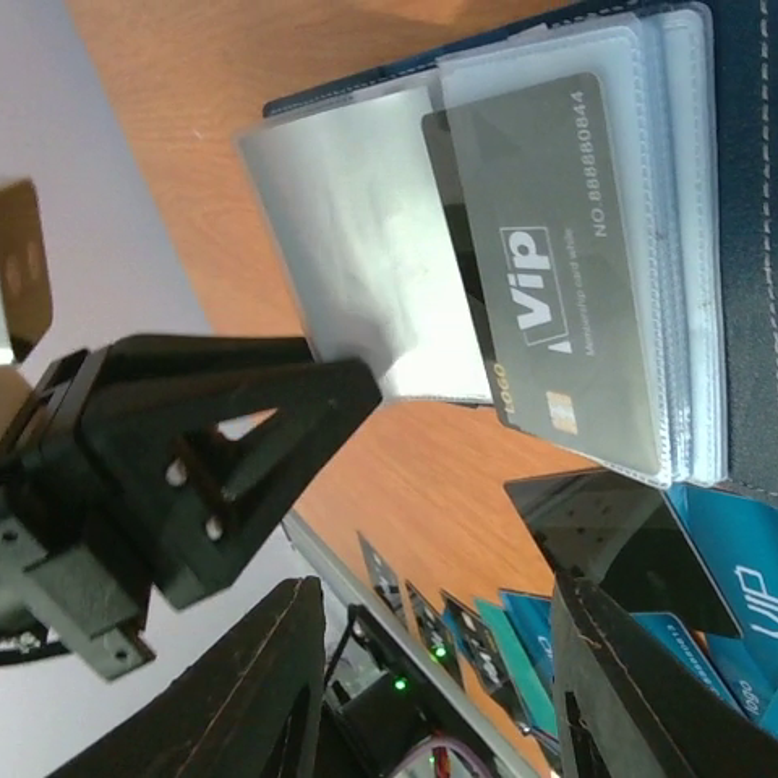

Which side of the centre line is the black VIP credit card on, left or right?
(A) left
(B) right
(B) right
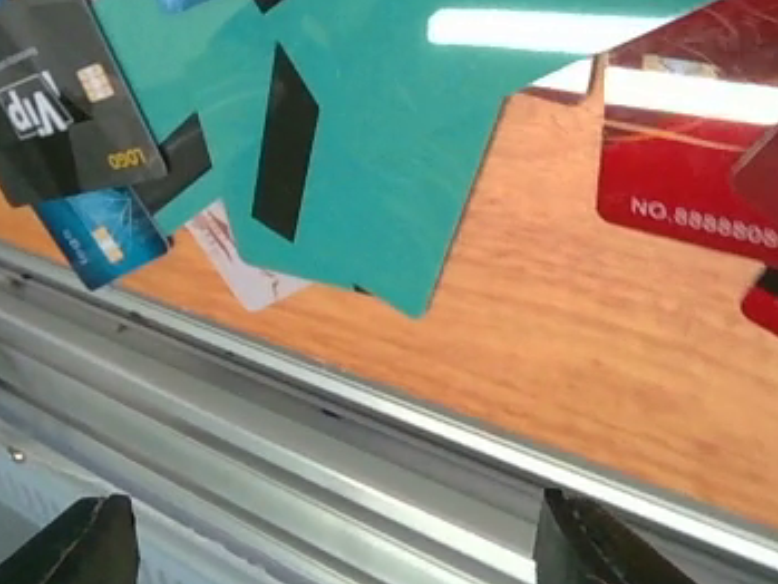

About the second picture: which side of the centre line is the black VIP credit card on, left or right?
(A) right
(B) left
(B) left
